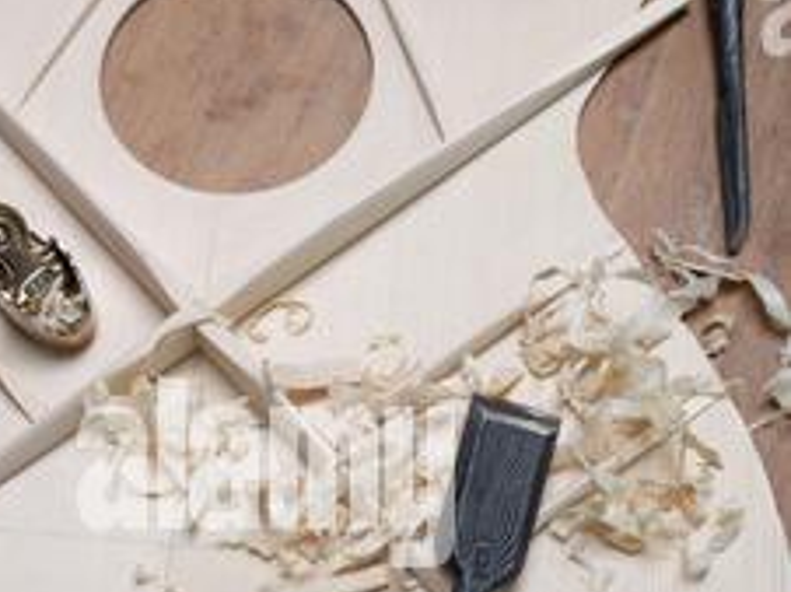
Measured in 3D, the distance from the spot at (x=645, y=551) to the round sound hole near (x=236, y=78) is 258 mm.
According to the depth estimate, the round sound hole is 876 mm from the camera.
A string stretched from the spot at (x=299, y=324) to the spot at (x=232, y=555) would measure 94 mm.
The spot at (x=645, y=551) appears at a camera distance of 779 mm.
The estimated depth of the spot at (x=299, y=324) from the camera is 821 mm.
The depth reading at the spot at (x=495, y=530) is 755 mm.
